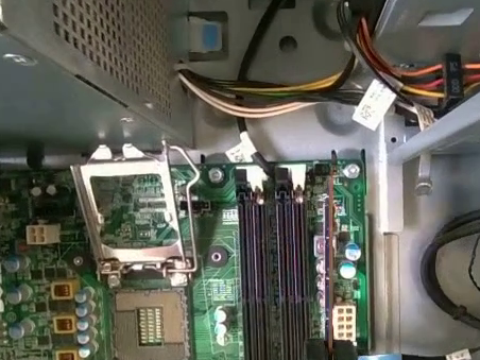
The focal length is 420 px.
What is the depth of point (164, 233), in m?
0.224
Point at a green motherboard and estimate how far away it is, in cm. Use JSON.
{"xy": [22, 332], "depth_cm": 22.0}
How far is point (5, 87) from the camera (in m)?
0.113
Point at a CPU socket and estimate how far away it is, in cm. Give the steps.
Location: (141, 322)
Opposite edges: (113, 328), (188, 326)
Size in pixels = sqrt((188 - 113)^2 + (328 - 326)^2) = 75 px
Real size ≈ 4.0 cm
Depth = focal length * real size / size in pixels = 420 * 4.0 / 75 = 22.4 cm
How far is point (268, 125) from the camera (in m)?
0.231
